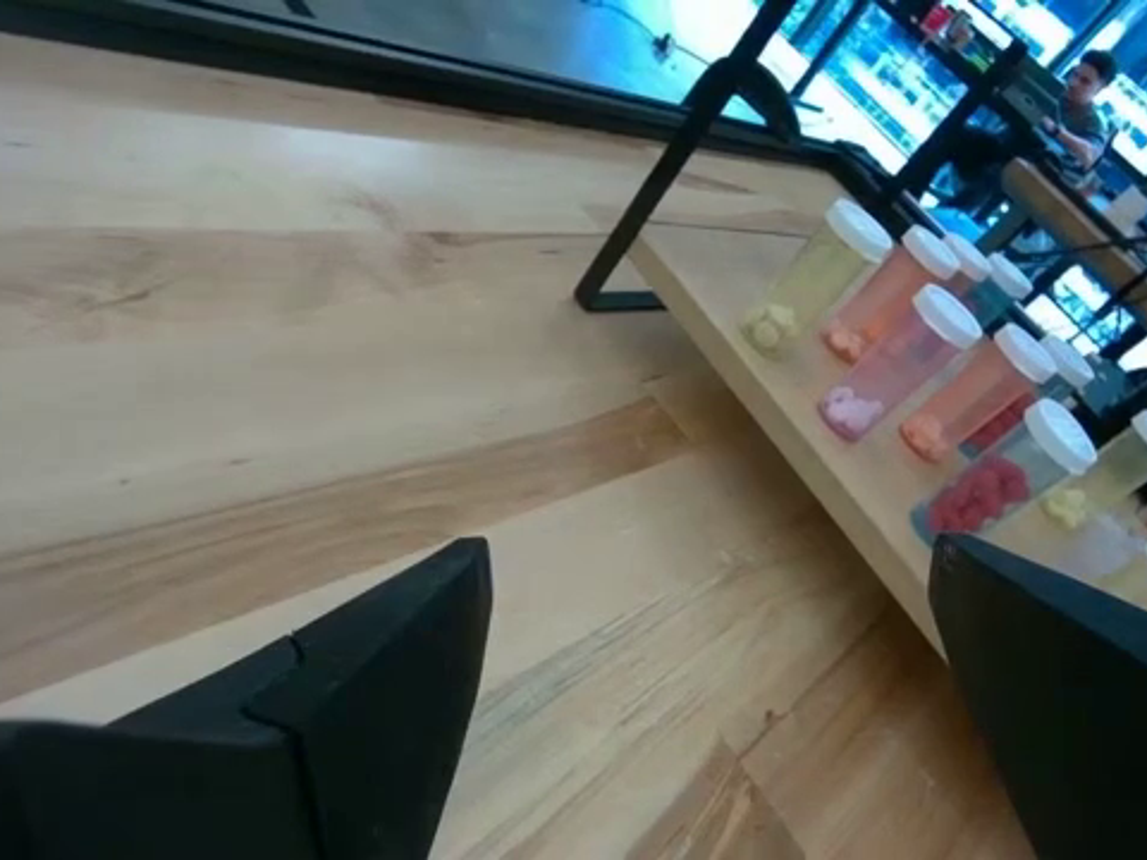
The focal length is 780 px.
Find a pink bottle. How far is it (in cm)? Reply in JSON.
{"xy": [933, 335], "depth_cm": 27.0}
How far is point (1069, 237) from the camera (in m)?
1.66
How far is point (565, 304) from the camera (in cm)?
33.2
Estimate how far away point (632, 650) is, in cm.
23.4
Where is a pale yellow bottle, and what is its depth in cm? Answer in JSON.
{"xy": [849, 247], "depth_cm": 27.7}
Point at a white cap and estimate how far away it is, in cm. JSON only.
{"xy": [1059, 438], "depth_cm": 24.9}
